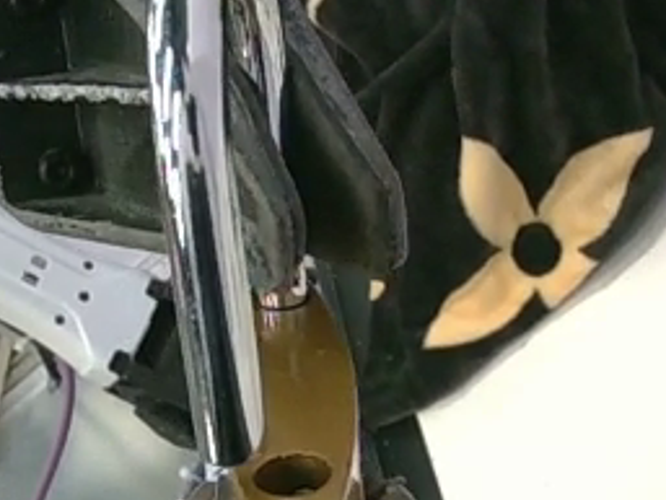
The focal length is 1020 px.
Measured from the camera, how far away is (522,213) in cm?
56.5

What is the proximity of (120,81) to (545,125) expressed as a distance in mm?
407

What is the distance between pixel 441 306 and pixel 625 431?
13.0 cm

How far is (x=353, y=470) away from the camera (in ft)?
0.363

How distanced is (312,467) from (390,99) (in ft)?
1.508

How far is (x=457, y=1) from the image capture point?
529 mm

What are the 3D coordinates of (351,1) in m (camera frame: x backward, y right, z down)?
(-0.584, 0.010, -0.136)

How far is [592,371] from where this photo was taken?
0.536m

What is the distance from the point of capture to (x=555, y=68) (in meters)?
0.530

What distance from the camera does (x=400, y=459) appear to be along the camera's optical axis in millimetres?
593

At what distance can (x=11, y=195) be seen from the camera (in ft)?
0.593

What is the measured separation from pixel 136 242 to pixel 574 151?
41.6cm

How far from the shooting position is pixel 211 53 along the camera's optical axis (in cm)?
9.6

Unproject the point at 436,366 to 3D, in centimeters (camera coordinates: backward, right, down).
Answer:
(-58.9, 6.0, 6.9)

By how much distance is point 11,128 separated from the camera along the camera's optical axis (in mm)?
178

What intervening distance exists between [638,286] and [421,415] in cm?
14.7

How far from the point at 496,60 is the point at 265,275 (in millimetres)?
414

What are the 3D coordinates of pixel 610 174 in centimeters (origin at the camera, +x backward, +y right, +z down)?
(-55.1, 14.7, -3.8)
